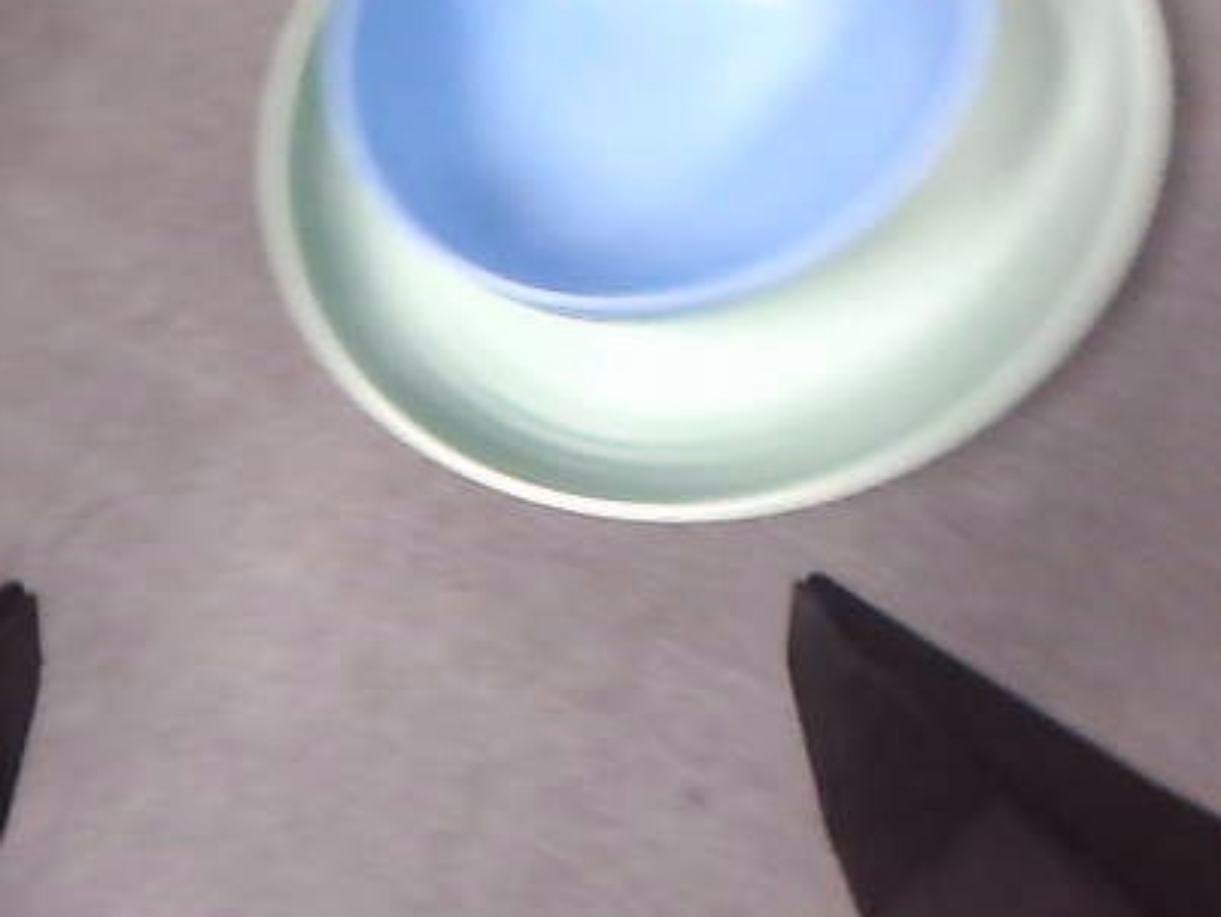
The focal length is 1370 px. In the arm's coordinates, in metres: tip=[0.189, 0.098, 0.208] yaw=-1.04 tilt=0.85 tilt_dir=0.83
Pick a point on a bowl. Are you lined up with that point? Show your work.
Bowl: pixel (648, 28)
Spot straight below the gripper: (696, 800)
Error right in the picture ≈ 0.005 m, ignoring height (the point only appears left of the landing spot because of the viewpoint)
Error up in the picture ≈ 0.190 m
Picture right, in the arm's axes = (cos(yaw), sin(yaw)) = (cos(-1.04), sin(-1.04)) = (0.506, -0.862)
Picture up, in the arm's axes = (-sin(yaw), cos(yaw)) = (0.862, 0.506)
Move = error right × picture right + error up × picture up = 0.005 × (0.506, -0.862) + 0.190 × (0.862, 0.506) = (0.166, 0.092) m
Target = tip + move = (0.189, 0.098) + (0.166, 0.092) = (0.355, 0.190) m
Length of the move = √(0.166² + 0.092²) = 0.190 m
Lined up (within 0.02 m)? 0.190 ≥ 0.02, so no
